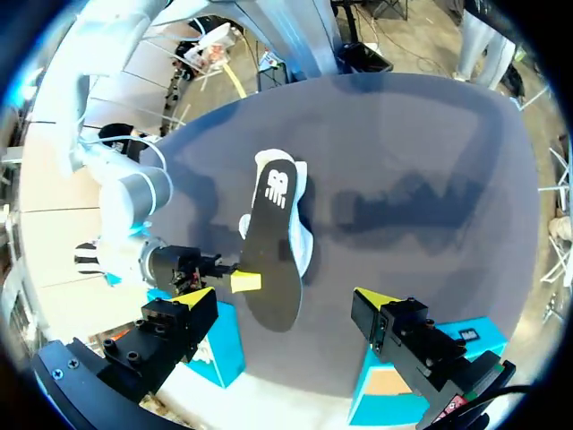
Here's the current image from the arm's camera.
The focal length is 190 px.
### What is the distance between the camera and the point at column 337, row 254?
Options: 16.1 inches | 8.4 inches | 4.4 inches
16.1 inches

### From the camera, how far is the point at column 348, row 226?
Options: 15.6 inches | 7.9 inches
15.6 inches

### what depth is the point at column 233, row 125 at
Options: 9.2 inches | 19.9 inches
19.9 inches

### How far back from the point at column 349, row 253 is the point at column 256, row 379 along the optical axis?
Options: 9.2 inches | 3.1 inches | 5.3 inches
5.3 inches

